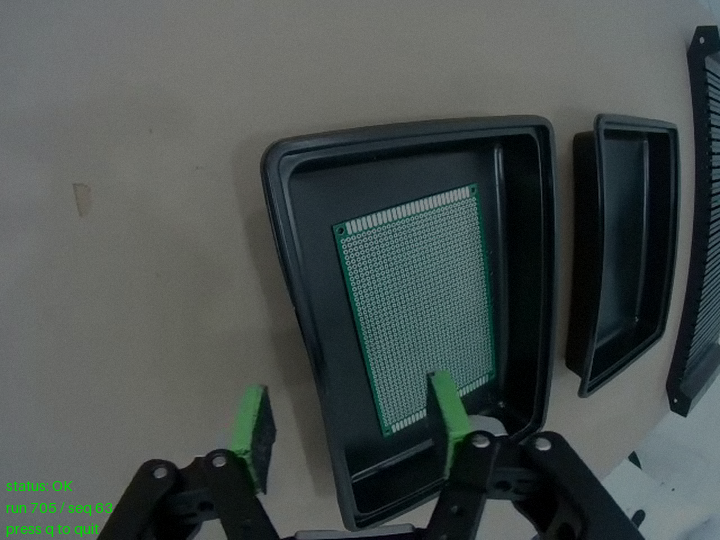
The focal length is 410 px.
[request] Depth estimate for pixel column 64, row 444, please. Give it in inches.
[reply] Pixel column 64, row 444 is at a depth of 5.3 in.
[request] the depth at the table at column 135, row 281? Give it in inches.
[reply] The table at column 135, row 281 appears at a camera distance of 5.5 in.
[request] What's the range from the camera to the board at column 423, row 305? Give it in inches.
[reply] From the lens, the board at column 423, row 305 is about 7.8 in away.
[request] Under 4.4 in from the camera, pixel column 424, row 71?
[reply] No
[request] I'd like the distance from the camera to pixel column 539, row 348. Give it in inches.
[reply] Seen from the camera, pixel column 539, row 348 lies at a depth of 8.3 in.
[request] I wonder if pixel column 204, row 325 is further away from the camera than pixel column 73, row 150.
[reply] Yes
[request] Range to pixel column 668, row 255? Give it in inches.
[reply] The range from the camera to pixel column 668, row 255 is 10.7 in.
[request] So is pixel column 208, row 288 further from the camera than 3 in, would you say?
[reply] Yes
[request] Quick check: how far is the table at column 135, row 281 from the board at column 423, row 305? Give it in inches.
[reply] distance from the table at column 135, row 281 to the board at column 423, row 305 is roughly 5.2 in
